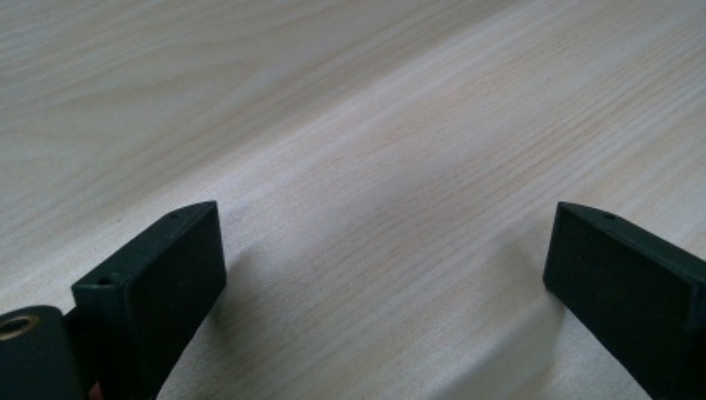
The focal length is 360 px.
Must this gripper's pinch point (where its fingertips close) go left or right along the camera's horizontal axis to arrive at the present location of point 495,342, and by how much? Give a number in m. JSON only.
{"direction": "right", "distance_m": 0.037}

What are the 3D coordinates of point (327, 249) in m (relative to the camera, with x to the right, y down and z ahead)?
(-0.010, 0.018, 0.134)

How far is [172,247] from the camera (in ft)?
0.249

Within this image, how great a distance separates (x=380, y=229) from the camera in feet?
0.451

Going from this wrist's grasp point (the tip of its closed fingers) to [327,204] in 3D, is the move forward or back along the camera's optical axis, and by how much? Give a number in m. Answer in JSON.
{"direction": "forward", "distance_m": 0.031}

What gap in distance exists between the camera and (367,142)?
15.8 cm

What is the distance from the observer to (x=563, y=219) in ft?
0.303

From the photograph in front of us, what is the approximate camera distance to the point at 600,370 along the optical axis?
11.5 cm

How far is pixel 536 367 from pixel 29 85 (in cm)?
24.6

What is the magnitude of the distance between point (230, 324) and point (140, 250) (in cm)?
5.7

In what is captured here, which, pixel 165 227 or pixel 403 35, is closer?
pixel 165 227

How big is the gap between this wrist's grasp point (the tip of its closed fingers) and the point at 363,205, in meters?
0.031

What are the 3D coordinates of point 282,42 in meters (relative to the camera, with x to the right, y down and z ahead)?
(-0.037, -0.083, 0.189)

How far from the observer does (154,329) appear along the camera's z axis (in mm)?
71

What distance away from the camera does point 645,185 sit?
14.7 centimetres

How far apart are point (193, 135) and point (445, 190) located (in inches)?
4.33

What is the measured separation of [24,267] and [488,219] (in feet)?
0.566

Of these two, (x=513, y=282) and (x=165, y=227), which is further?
(x=513, y=282)

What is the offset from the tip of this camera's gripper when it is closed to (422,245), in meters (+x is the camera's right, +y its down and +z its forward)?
(0.016, 0.009, 0.020)

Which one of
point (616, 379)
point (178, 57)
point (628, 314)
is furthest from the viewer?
point (178, 57)

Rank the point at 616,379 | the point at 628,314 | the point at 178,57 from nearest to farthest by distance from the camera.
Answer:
1. the point at 628,314
2. the point at 616,379
3. the point at 178,57

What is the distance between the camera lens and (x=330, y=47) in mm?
187

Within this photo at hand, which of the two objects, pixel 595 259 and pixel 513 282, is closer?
pixel 595 259

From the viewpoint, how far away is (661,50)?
0.191 metres

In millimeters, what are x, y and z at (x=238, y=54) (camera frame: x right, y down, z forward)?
(-58, -75, 185)

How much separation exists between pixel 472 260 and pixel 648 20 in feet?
0.614

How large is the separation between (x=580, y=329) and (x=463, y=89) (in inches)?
4.40
